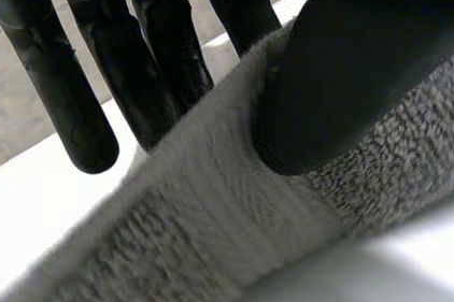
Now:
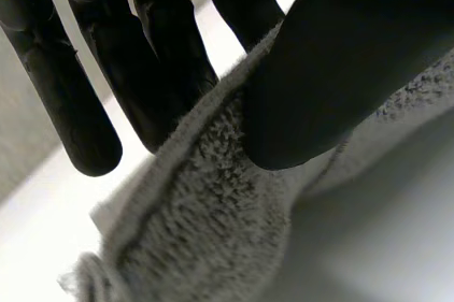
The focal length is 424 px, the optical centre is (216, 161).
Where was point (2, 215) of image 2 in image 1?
out of view
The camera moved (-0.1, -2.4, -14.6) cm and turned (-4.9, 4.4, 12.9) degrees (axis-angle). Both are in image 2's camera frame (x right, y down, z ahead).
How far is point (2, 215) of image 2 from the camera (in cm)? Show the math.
Same point in image 1: out of view, so can't triangulate
Estimated depth ~ 67.2 cm
